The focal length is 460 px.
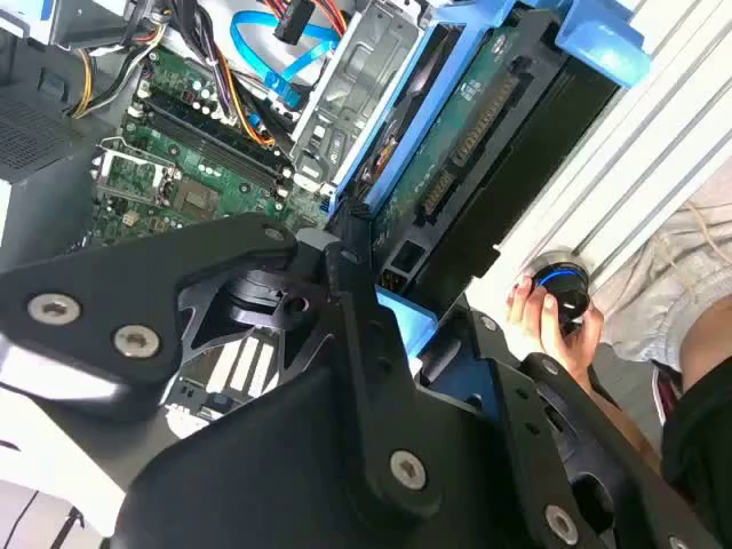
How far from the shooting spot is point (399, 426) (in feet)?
0.227

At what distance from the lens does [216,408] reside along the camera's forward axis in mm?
469

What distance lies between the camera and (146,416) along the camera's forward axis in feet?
0.214

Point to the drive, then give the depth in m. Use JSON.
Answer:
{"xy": [479, 125], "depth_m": 0.109}

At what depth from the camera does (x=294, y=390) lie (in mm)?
75

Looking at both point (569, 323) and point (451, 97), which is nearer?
point (451, 97)

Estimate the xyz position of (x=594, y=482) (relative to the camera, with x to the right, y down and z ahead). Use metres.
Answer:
(0.049, 0.044, 0.095)

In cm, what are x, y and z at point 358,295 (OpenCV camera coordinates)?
(-0.1, 0.5, 9.9)

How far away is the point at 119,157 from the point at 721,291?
31.11 inches

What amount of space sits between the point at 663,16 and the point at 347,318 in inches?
18.08

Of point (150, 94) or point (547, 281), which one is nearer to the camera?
point (150, 94)

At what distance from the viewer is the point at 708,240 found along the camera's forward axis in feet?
2.121

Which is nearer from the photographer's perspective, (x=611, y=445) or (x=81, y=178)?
(x=611, y=445)

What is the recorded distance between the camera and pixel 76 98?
0.424m

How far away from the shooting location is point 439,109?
129 mm

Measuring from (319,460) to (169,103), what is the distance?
42.1cm

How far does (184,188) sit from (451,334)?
402 mm

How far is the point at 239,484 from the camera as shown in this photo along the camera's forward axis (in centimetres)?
5.7
